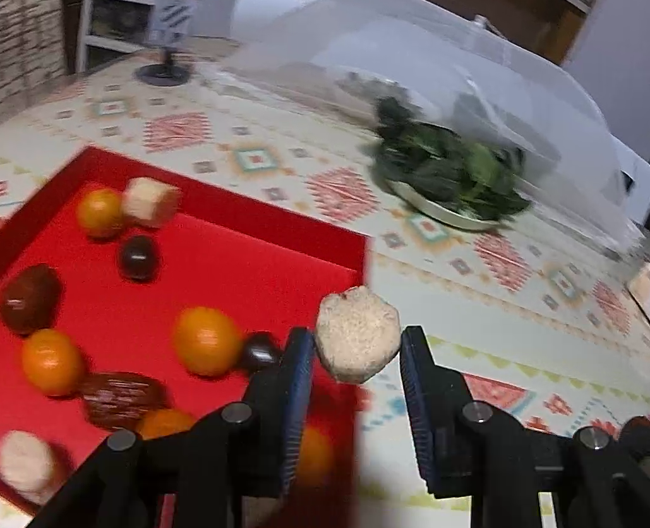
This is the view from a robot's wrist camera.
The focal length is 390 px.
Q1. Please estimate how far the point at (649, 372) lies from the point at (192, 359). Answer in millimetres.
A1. It comes to 470 millimeters.

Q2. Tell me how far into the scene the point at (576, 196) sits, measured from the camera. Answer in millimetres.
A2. Close to 487 millimeters.

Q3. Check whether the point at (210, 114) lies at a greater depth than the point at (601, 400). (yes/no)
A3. Yes.

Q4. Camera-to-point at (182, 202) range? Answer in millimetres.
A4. Roughly 274 millimeters from the viewpoint.

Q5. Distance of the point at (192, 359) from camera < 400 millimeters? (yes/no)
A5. Yes.

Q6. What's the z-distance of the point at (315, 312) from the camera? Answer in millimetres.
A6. About 259 millimeters from the camera.

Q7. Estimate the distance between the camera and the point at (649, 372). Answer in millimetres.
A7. About 323 millimeters.

